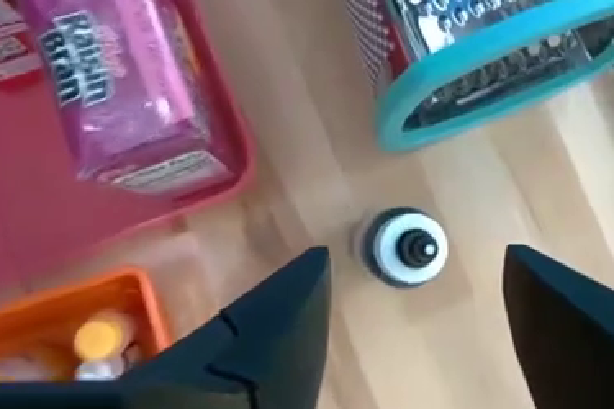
Lining up the fingers on the pink box @ (121, 80) means moving them 3.6 inches to the left and 1.1 inches up.
The side of the gripper that the orange tray @ (13, 326) is on is the left.
The approach-axis offset between the TCP and the orange tray @ (13, 326) is 4.0 inches.
The along-axis distance from the fingertips to the pink box @ (121, 80) works out to 2.8 inches.
Measured from the camera, the small dark bottle @ (405, 249) is 7.9 inches away.
